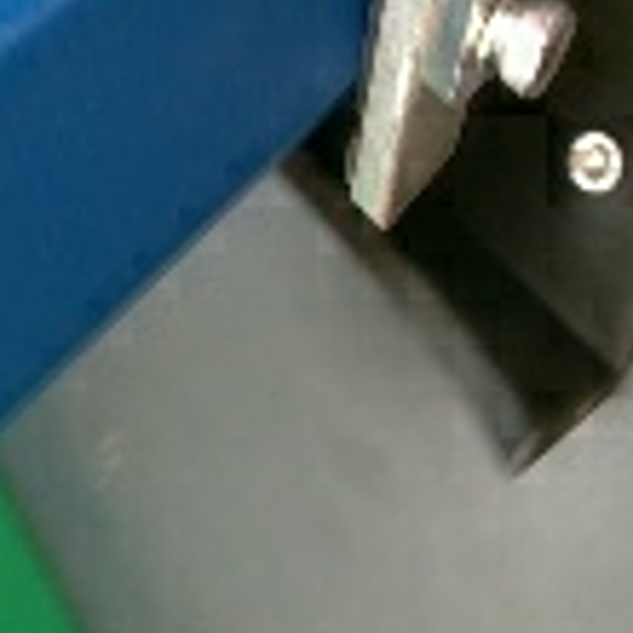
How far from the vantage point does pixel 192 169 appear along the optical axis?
0.117 meters

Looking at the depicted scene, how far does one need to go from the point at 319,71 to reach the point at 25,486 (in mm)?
193

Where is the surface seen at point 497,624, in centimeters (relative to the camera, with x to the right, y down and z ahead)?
(4.1, 5.3, 21.9)

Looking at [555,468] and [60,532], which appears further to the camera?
[60,532]

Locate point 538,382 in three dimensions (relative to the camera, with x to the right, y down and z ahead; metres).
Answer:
(0.036, 0.008, 0.156)

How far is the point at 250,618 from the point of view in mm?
249

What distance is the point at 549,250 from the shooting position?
202mm

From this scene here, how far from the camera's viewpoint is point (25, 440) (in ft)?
0.933

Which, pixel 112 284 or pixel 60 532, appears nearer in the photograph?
pixel 112 284

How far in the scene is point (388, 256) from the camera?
0.161m

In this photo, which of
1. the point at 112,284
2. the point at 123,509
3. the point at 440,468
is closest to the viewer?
the point at 112,284

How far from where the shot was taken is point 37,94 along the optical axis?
9.5 cm

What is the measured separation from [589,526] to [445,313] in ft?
0.241

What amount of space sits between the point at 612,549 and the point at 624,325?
3.8 centimetres

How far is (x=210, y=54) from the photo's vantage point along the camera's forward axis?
0.113 metres

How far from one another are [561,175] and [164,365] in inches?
4.62

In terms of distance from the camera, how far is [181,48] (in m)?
0.109

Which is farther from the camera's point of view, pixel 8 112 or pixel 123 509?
pixel 123 509

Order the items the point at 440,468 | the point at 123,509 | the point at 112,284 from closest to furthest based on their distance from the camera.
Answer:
the point at 112,284 < the point at 440,468 < the point at 123,509

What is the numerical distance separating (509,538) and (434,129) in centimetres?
10.2

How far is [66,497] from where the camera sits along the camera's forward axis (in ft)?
0.910

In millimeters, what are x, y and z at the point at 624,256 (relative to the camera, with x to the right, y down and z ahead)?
(63, -10, 195)

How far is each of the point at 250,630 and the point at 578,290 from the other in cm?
11.1
